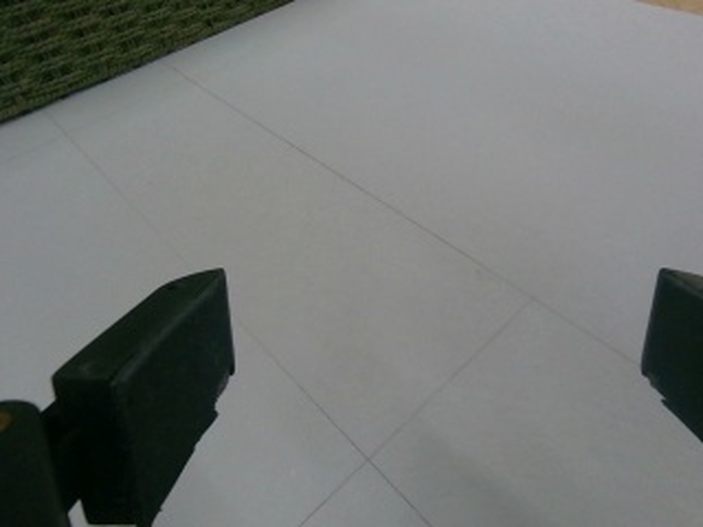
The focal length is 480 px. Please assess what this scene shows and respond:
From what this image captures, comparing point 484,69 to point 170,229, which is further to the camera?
point 484,69

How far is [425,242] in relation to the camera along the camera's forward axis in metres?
0.224

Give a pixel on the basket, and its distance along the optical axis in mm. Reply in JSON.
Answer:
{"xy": [62, 45], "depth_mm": 350}

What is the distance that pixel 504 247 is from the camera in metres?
0.215

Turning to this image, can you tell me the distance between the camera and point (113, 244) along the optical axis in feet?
0.836

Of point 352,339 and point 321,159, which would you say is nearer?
point 352,339

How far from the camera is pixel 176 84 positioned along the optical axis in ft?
1.189

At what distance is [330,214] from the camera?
0.246m

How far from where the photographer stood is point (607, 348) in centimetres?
17.4

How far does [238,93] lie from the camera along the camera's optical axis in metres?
0.342

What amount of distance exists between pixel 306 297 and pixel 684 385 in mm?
154

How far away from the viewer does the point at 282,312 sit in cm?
21.0

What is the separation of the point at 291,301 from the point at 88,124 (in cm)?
22.7

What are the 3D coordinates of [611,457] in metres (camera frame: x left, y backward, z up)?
(-0.085, -0.149, -0.064)

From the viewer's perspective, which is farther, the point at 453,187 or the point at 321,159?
the point at 321,159

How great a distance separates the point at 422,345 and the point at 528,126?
6.28 inches

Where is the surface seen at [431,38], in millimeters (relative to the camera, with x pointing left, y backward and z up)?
(-62, -361, 173)

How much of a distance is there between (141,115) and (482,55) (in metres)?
0.241
